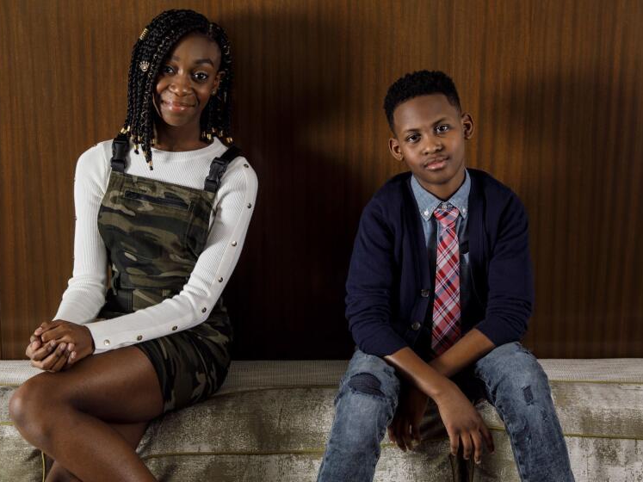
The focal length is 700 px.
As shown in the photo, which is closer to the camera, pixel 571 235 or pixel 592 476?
pixel 592 476

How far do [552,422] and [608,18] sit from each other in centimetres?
112

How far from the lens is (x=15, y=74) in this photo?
191cm

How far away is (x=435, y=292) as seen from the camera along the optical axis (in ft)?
5.46

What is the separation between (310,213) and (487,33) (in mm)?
686

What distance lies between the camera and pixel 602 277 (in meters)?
2.03

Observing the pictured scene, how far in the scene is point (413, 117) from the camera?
1.62m

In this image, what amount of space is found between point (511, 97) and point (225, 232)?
87 cm

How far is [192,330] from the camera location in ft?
5.49

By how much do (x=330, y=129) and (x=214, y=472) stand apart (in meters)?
0.95

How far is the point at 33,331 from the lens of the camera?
6.70 feet

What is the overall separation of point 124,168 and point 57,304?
0.56 m

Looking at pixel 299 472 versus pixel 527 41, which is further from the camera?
pixel 527 41

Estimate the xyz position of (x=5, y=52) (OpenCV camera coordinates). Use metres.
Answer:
(-0.86, -0.51, 1.90)

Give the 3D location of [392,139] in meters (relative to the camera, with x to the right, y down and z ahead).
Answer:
(0.17, -0.25, 1.71)

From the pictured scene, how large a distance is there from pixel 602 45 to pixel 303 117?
0.83m

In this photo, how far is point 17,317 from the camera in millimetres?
2039

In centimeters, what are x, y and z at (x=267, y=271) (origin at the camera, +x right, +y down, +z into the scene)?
(-16, 9, 204)

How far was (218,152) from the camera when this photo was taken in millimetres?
1783

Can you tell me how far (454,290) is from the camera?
1661mm
